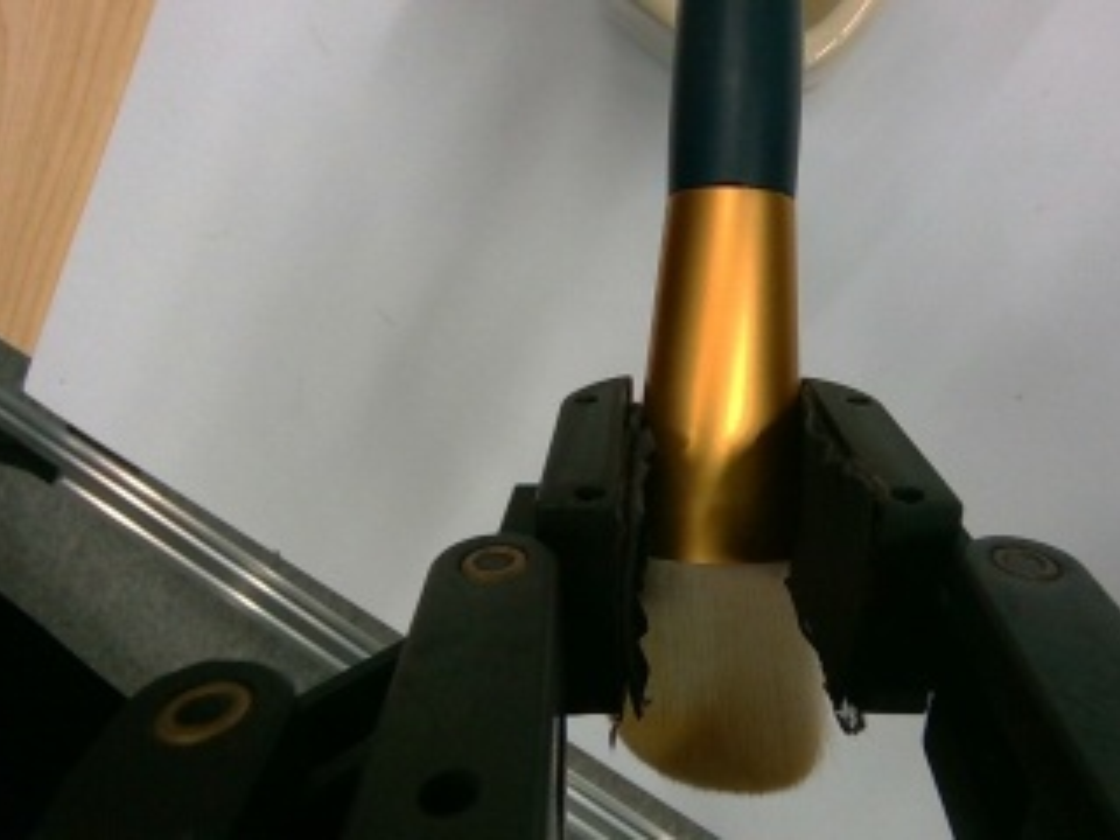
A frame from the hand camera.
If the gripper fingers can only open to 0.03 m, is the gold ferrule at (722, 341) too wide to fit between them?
No

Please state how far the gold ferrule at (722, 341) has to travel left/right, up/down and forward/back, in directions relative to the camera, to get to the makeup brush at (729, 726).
0.000 m to the right, 0.048 m down, 0.005 m back

